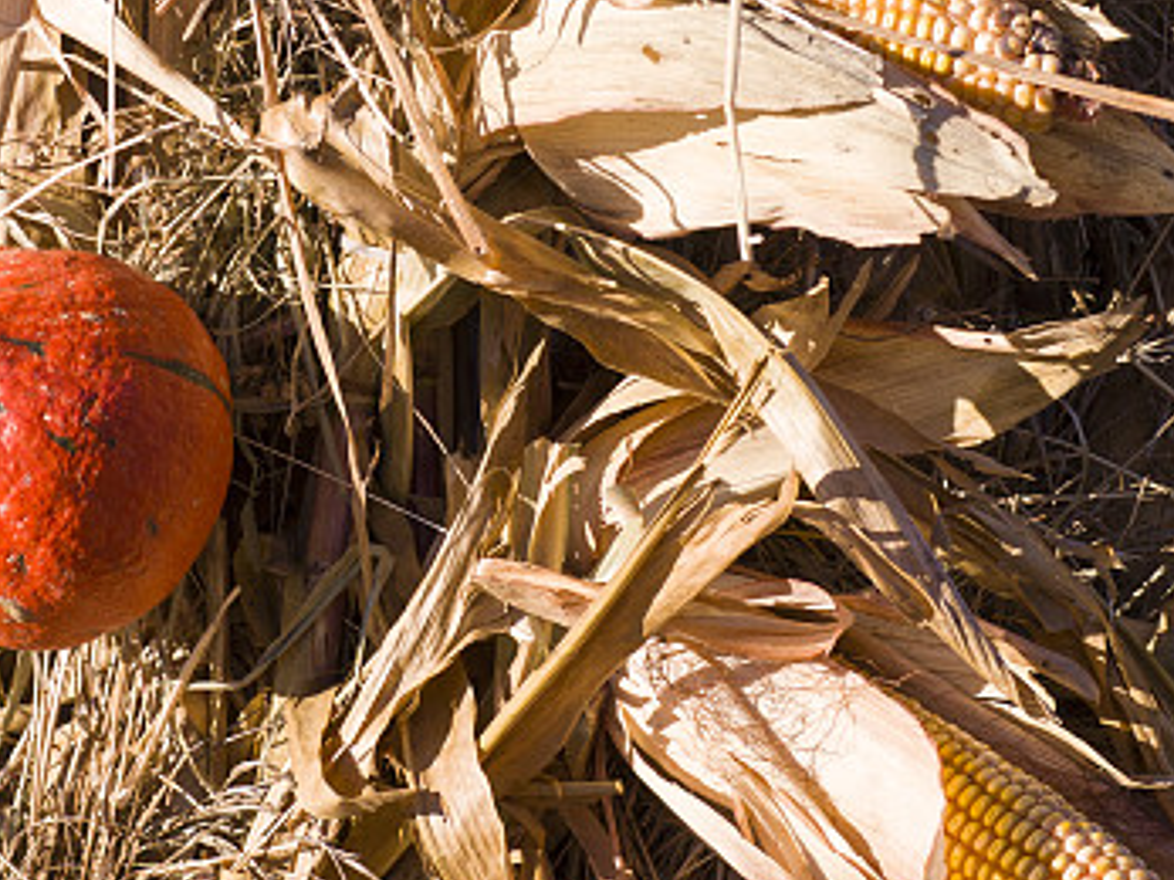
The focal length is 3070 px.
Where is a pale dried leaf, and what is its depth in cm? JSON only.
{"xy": [786, 133], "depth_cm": 119.7}
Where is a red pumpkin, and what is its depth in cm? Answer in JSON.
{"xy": [28, 441], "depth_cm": 115.3}
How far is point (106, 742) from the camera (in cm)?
128.7
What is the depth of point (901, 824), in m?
1.195
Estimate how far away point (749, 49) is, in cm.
119.2
